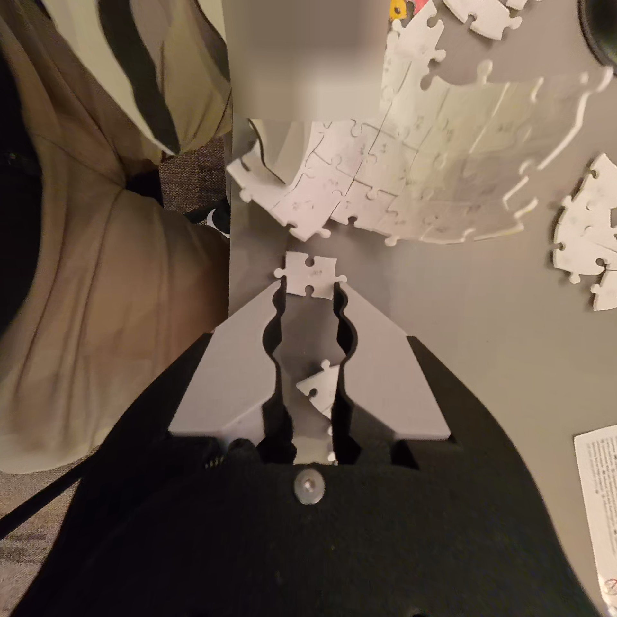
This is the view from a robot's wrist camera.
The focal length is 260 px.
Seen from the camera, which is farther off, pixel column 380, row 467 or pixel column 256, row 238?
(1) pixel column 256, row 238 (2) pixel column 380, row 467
(1)
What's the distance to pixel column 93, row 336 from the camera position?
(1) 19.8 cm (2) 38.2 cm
(1)
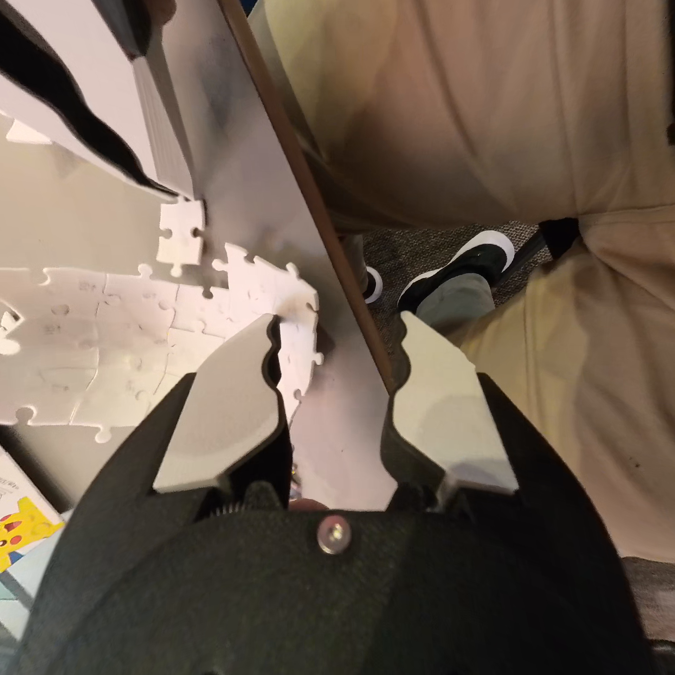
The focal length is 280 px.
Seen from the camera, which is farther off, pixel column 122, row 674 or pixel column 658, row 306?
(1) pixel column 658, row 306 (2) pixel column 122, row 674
(1)
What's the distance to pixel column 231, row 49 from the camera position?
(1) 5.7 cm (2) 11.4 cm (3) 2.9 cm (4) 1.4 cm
(2)
